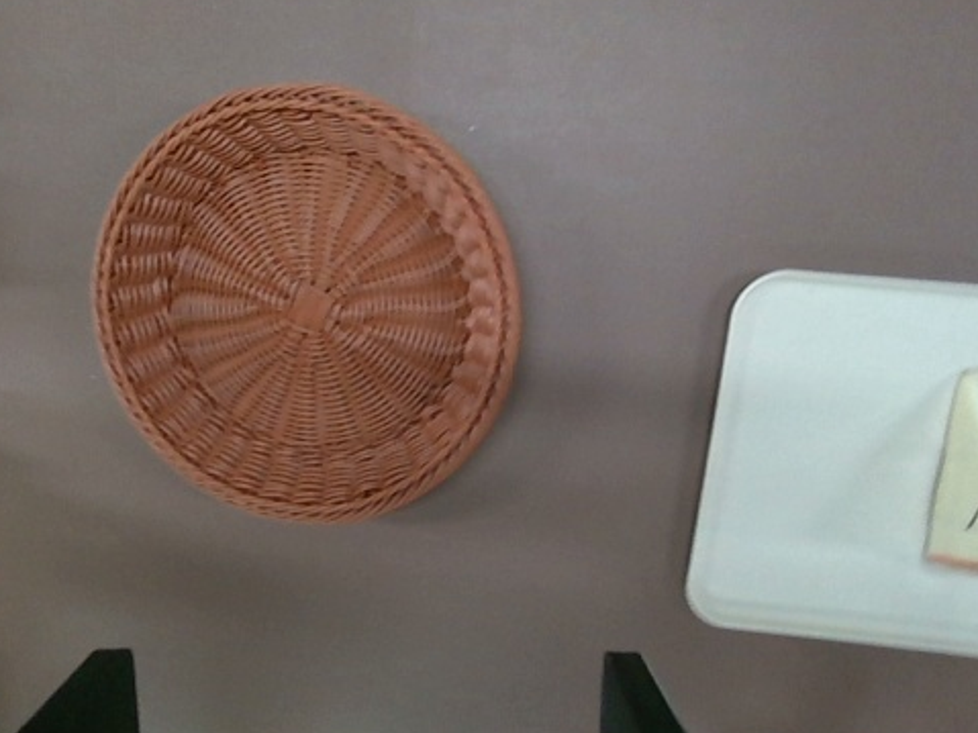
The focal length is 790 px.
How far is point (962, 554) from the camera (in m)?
0.567
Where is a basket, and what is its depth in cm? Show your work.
Location: (309, 295)
Opposite edges: (307, 86), (307, 519)
Apparent size = 519 - 86 = 433 px
Actual size: about 28.8 cm
Depth = focal length * actual size / apparent size = 790 * 28.8 / 433 = 52.5 cm
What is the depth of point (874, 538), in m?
0.572
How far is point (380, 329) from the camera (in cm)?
56.7
